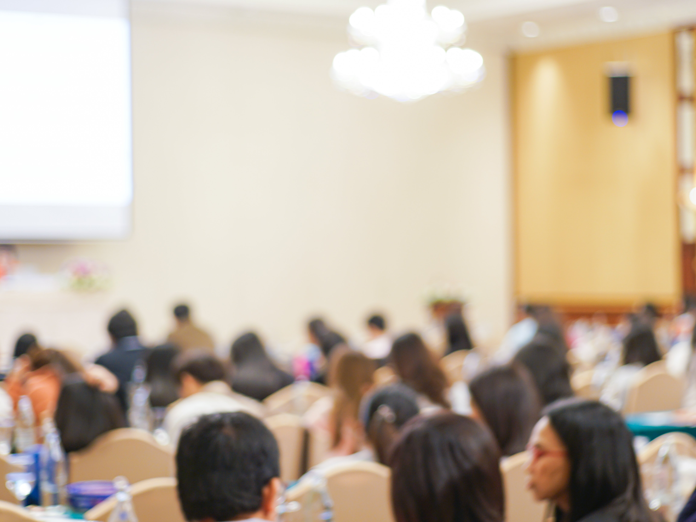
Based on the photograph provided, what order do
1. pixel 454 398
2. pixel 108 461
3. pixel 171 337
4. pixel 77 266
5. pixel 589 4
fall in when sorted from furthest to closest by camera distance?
1. pixel 589 4
2. pixel 77 266
3. pixel 171 337
4. pixel 454 398
5. pixel 108 461

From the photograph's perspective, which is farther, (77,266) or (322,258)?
(322,258)

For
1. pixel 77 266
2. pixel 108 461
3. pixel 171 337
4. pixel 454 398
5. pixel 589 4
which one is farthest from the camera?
pixel 589 4

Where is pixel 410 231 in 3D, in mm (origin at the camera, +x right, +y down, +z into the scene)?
(1019, -481, 14450)

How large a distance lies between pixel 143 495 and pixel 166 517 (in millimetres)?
97

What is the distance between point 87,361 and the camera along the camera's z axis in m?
7.48

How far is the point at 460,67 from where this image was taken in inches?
385

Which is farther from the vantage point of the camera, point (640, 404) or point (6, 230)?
point (6, 230)

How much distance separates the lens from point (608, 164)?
46.6ft

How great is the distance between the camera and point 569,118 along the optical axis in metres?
14.5

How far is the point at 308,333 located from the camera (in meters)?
8.99

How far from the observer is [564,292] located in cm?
1458

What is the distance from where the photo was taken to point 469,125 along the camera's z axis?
48.4 ft

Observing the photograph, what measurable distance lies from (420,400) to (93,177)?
26.0 ft

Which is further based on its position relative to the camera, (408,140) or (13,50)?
(408,140)

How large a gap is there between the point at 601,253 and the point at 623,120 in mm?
2225

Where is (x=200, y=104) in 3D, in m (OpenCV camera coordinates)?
(-2.14, -2.28, 13.01)

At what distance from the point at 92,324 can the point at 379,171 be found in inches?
222

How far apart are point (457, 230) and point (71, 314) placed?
684 centimetres

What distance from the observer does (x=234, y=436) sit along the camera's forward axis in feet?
6.54

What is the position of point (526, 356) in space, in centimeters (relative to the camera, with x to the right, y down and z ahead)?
(98, 52, 485)

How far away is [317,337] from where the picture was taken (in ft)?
27.5

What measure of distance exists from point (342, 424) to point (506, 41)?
461 inches
